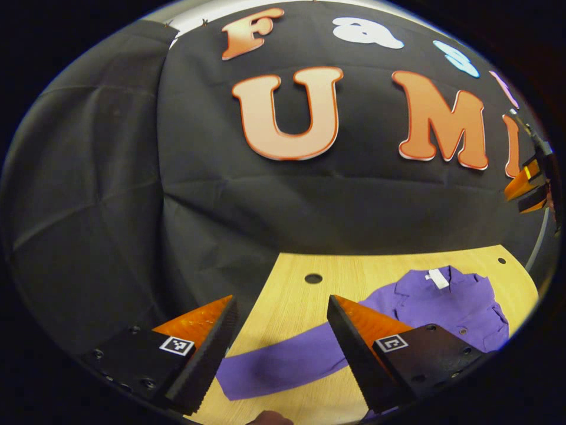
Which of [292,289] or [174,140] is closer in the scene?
[292,289]

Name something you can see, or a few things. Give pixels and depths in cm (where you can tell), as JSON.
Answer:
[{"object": "purple button-front shirt", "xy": [450, 307]}, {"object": "pale wooden desk", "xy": [302, 301], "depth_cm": 46.2}, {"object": "small white neck label", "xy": [438, 278]}]

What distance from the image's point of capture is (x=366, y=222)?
60.3cm

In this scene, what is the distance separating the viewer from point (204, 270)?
2.322 feet

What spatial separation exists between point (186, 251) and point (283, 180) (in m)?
0.508

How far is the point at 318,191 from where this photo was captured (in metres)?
0.589

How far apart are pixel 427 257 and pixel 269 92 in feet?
2.907

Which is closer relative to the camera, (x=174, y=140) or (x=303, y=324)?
(x=303, y=324)

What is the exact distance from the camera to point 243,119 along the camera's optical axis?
1.754 ft

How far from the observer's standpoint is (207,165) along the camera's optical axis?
626 millimetres

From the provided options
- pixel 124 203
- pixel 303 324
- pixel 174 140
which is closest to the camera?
pixel 303 324

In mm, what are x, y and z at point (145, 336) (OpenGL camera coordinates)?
(-76, -78, -60)

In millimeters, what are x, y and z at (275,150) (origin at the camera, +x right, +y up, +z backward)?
(-24, 219, -561)

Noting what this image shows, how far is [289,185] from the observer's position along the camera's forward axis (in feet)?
1.982

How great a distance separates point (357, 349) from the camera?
73 mm

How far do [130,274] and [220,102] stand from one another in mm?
743

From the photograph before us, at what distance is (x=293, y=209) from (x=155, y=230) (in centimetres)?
54.6

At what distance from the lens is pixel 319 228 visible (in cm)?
65.6
